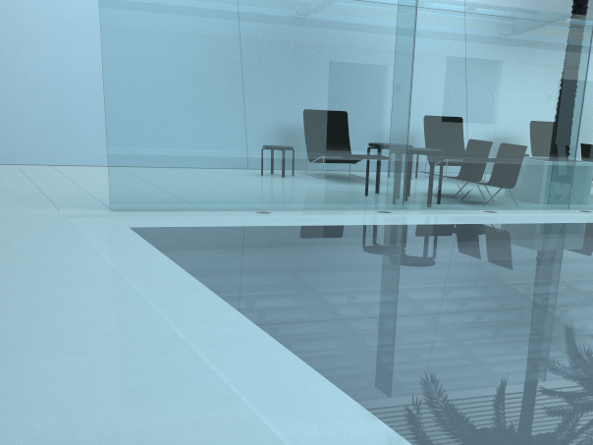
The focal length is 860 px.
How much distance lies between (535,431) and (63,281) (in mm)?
4058

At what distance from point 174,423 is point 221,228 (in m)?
6.30

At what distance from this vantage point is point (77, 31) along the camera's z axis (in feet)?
54.6

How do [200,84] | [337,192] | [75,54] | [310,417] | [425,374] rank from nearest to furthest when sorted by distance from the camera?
[310,417], [425,374], [200,84], [337,192], [75,54]

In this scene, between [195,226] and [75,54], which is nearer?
[195,226]

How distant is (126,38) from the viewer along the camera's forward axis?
1059 cm

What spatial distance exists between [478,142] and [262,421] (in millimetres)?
9190

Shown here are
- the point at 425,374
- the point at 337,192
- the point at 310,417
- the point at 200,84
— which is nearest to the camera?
the point at 310,417

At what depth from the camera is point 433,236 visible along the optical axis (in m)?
10.2

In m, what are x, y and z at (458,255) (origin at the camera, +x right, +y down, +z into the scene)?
(1.65, 0.32, 8.90)

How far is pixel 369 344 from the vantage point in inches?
214

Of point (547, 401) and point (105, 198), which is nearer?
point (547, 401)

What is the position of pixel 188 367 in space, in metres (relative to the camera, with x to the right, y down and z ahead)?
(-0.59, 0.77, 4.67)

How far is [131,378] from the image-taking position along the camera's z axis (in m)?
4.45

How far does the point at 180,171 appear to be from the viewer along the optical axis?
11.0 meters

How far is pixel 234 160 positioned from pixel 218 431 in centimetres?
766

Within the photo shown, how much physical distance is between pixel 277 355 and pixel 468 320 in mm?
1719

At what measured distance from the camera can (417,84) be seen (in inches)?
471

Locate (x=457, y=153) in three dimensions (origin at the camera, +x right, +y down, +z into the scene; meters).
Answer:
(2.23, -0.94, 12.33)

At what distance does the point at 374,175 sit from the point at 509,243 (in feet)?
8.46

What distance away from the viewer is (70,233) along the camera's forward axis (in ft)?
29.5

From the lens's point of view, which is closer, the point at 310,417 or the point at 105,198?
the point at 310,417

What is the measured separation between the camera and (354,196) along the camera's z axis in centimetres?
1186
